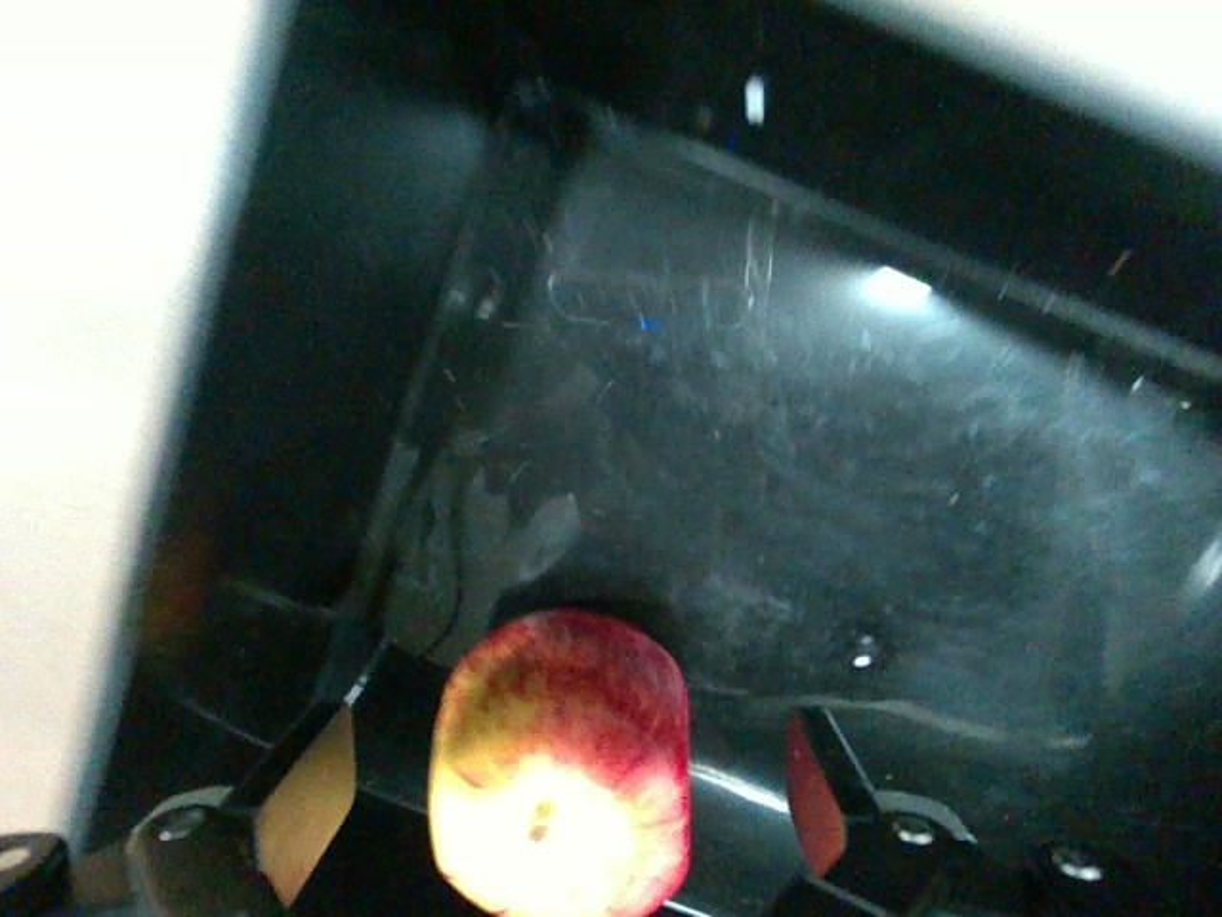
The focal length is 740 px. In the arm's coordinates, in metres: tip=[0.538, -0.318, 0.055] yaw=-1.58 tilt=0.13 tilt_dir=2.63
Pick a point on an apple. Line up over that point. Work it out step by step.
Apple: pixel (562, 746)
Going straight down, the gripper lands at: (570, 746)
Gap right in the picture ≈ -0.002 m
Gap up in the picture ≈ 0.000 m
Picture right, in the arm's axes = (cos(yaw), sin(yaw)) = (cos(-1.58), sin(-1.58)) = (-0.009, -1.000)
Picture up, in the arm's axes = (-sin(yaw), cos(yaw)) = (1.000, -0.009)
Move = gap right · picture right + gap up · picture up = -0.002 · (-0.009, -1.000) + 0.000 · (1.000, -0.009) = (0.000, 0.002) m
Target = tip + move = (0.538, -0.318) + (0.000, 0.002) = (0.538, -0.316) m
Distance to move = √(0.000² + 0.002²) = 0.002 m
Lined up already (within 0.02 m)? 0.002 < 0.02, so yes
